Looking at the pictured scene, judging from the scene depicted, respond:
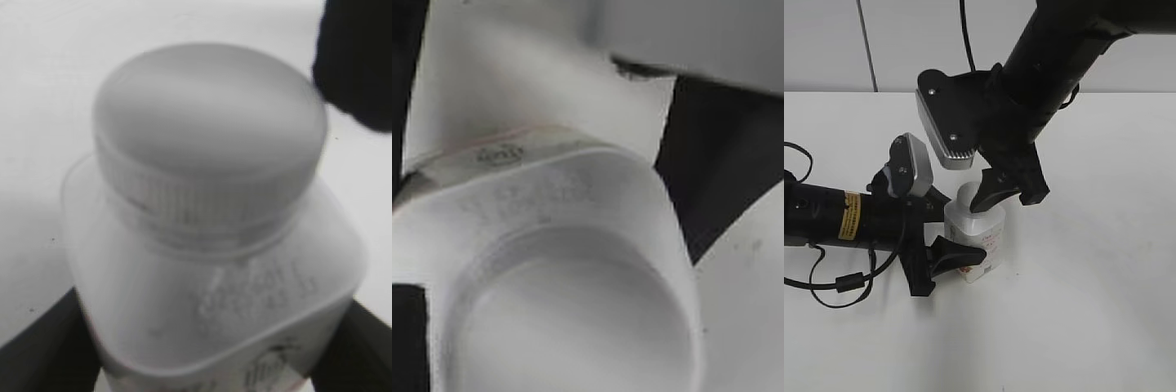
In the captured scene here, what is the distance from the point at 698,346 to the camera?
0.14 meters

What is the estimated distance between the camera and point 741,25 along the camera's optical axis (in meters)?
0.08

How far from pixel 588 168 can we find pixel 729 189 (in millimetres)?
36

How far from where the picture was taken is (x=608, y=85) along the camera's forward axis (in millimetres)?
248

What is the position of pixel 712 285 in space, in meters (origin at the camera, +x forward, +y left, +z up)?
(0.262, -0.039, -0.028)

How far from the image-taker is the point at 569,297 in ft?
0.42

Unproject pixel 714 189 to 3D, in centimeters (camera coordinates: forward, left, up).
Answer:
(17.6, -2.6, 0.1)

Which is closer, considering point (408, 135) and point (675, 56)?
point (675, 56)

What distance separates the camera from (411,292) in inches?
4.52

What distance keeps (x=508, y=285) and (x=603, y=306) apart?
1.5 centimetres

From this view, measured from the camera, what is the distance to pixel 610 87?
24.8cm

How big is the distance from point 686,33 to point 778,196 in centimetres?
19.2

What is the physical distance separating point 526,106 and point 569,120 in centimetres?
1.3

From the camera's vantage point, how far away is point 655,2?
0.250 ft

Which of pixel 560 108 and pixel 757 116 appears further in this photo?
pixel 560 108

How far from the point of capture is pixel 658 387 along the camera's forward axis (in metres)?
0.14

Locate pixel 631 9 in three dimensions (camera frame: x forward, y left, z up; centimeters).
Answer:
(7.7, -0.4, 1.7)

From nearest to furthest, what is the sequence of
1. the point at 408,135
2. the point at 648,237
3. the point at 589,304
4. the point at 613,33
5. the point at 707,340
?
the point at 613,33 < the point at 589,304 < the point at 648,237 < the point at 408,135 < the point at 707,340

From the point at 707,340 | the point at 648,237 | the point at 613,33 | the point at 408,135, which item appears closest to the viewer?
the point at 613,33

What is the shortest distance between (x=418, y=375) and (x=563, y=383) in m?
0.03

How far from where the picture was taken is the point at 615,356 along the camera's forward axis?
132 mm

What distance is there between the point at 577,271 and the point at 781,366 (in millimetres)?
159

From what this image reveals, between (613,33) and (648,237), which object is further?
(648,237)
